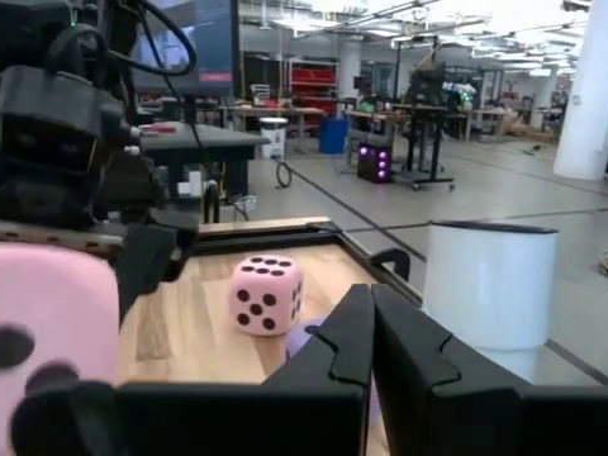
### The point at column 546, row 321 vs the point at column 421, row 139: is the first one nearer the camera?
Yep.

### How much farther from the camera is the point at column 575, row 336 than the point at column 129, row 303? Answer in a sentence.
The point at column 575, row 336 is farther from the camera than the point at column 129, row 303 by 1.744 m.

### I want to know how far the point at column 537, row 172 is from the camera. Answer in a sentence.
From where the picture was taken, the point at column 537, row 172 is about 5.164 m away.

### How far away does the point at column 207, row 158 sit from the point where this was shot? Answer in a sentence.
The distance from the camera to the point at column 207, row 158 is 1.182 m.

